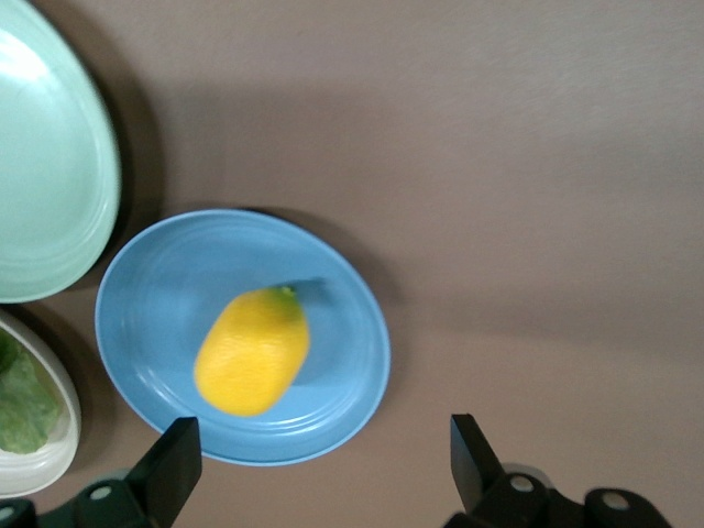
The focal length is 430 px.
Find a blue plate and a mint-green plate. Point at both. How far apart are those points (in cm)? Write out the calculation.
Blue plate: pixel (169, 283), depth ~ 28.1 cm
Mint-green plate: pixel (59, 160), depth ~ 25.6 cm
Difference in the image plane ~ 9.4 cm
Depth difference = 28.1 - 25.6 = 2.5 cm
Total distance = sqrt(difference in the image plane**2 + depth difference**2) = sqrt(9.4**2 + 2.5**2) = 9.7 cm
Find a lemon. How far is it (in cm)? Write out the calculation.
Position in the image: (253, 352)
Opposite edges: (219, 408), (291, 288)
Apparent size = sqrt((291 - 219)**2 + (408 - 288)**2) = 140 px
Physical size ~ 8.3 cm
Distance = focal length * physical size / apparent size = 430 * 8.3 / 140 = 25.5 cm
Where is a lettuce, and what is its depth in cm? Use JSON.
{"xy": [30, 409], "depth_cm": 32.1}
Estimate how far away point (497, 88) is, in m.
0.235
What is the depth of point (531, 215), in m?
0.260
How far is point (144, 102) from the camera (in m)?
0.251
